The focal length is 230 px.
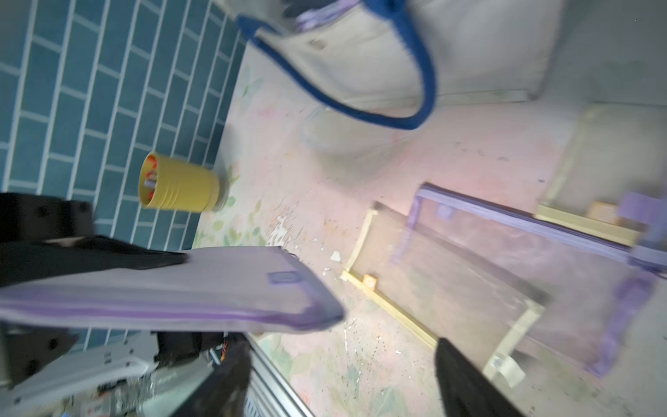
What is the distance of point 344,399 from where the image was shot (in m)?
0.374

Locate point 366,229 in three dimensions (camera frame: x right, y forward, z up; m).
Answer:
(0.048, 0.373, -0.020)

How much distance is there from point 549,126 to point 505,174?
6.1cm

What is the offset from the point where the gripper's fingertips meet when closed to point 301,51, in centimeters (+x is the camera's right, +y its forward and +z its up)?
(-3.0, 10.4, 18.0)

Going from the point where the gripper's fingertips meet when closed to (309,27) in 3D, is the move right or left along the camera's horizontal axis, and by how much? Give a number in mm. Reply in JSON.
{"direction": "left", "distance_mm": 20}

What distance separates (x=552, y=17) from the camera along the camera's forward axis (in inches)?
7.05

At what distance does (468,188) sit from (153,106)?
69.9 cm

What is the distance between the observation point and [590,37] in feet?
0.813

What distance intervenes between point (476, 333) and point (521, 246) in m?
0.108

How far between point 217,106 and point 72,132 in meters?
0.305

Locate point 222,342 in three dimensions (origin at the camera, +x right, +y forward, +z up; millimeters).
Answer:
(-248, 510, -256)

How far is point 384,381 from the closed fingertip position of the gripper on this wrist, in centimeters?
30.8

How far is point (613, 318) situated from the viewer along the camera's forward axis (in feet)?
0.727

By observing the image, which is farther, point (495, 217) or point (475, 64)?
point (495, 217)

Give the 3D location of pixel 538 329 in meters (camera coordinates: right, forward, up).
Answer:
(0.217, 0.251, -0.113)

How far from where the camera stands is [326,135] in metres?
0.440

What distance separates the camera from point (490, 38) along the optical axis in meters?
0.194

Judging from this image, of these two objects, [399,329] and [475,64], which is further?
[399,329]

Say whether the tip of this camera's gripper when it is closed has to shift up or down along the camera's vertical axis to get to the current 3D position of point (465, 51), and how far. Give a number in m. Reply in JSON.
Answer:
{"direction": "up", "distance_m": 0.187}

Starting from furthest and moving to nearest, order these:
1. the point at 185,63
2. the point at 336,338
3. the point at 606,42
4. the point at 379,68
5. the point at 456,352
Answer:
the point at 185,63
the point at 336,338
the point at 606,42
the point at 379,68
the point at 456,352

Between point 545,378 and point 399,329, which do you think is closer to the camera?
point 545,378

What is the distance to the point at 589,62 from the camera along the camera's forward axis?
0.809 feet

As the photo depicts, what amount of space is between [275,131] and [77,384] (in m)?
0.499

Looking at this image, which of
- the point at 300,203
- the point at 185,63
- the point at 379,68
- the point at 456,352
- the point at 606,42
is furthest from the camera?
the point at 185,63

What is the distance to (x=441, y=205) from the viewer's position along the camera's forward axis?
317mm

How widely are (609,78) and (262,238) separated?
1.811ft

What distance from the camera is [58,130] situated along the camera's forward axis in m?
0.469
